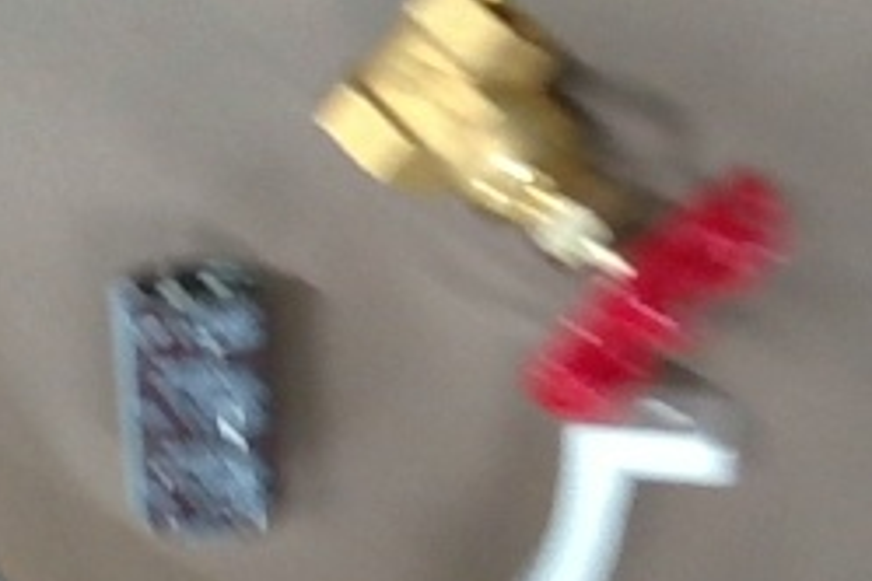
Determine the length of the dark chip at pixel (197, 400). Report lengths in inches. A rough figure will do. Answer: 2 in
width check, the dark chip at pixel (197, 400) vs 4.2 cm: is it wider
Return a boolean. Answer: False
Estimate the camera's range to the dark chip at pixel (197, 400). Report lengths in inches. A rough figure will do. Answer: 10 in
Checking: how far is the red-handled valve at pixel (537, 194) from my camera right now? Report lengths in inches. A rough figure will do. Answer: 9 in
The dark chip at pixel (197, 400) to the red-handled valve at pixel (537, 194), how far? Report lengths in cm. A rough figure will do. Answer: 7 cm
